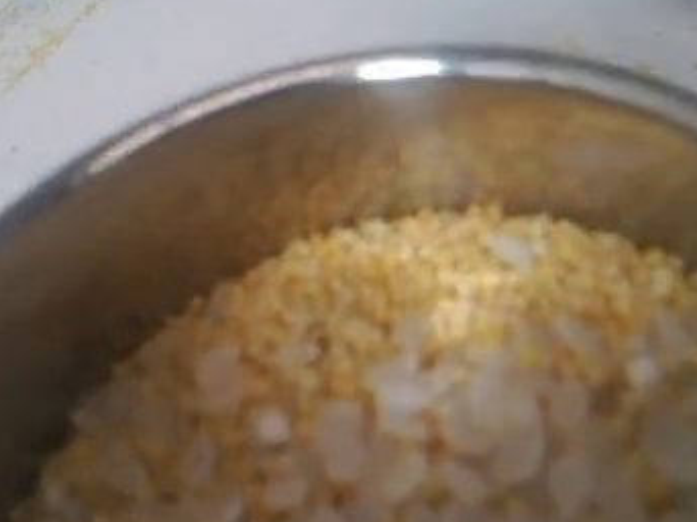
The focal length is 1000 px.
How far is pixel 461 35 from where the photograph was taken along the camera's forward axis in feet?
0.730

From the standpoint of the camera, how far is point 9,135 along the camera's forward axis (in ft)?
0.775

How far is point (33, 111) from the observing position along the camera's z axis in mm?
241

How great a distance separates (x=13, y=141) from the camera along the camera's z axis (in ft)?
0.767

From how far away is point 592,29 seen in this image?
0.698 feet

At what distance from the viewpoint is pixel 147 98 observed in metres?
0.234

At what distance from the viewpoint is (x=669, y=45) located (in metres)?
0.203
